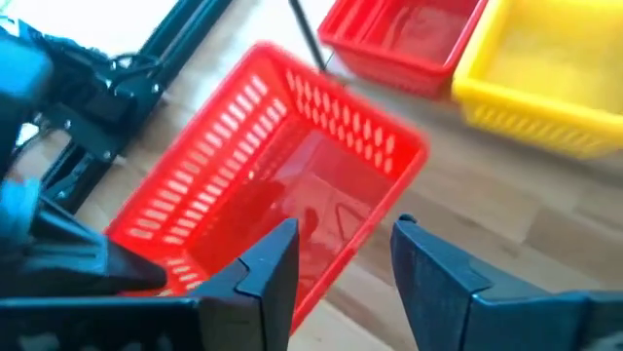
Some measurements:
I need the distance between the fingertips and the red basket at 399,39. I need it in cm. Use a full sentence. Distance from the claw tips to the red basket at 399,39 is estimated at 31.1 centimeters.
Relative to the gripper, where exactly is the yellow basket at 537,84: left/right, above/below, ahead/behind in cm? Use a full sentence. The arm brings its fingertips to the yellow basket at 537,84 by translating the gripper 18.6 centimeters to the right, 3.5 centimeters up and 19.6 centimeters forward.
